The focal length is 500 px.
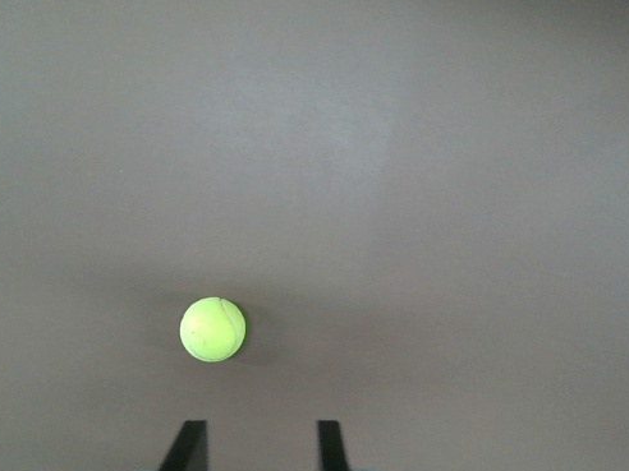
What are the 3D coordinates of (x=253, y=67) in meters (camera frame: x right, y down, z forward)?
(-0.059, -0.164, 0.488)

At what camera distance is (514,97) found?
503 millimetres

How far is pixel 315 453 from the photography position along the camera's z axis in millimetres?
540

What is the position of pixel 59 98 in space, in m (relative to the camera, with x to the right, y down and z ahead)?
(-0.251, -0.135, 0.482)

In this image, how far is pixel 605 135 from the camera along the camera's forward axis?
1.685 ft

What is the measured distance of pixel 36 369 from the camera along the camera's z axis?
51.5cm

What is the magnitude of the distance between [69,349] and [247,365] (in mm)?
192

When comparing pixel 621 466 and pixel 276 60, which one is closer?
pixel 276 60

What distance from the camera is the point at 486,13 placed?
1.618 ft

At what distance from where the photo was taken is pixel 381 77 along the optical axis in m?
0.494

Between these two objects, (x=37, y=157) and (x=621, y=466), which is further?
(x=621, y=466)

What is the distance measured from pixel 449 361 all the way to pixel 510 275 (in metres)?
0.112

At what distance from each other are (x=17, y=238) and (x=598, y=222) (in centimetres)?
60.3

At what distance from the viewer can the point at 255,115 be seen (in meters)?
0.493

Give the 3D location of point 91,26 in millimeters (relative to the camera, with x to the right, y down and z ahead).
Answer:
(-215, -202, 475)

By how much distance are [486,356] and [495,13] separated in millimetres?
347

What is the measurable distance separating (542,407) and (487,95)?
34.0 centimetres

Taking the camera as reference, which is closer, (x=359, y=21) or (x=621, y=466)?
(x=359, y=21)

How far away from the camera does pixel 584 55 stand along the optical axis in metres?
0.503

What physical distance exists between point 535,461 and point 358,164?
0.385 meters

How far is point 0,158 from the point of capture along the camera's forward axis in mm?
486
